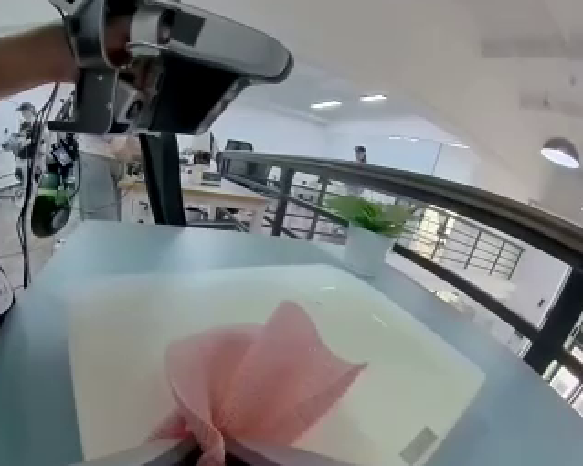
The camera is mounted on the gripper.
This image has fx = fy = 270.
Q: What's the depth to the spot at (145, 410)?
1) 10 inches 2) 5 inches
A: 2) 5 inches
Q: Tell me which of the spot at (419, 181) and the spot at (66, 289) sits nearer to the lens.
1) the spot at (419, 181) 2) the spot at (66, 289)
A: 2) the spot at (66, 289)
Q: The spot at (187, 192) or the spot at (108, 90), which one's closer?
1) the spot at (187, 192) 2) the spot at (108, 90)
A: 2) the spot at (108, 90)
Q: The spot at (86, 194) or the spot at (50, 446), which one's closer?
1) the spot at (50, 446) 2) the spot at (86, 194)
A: 1) the spot at (50, 446)
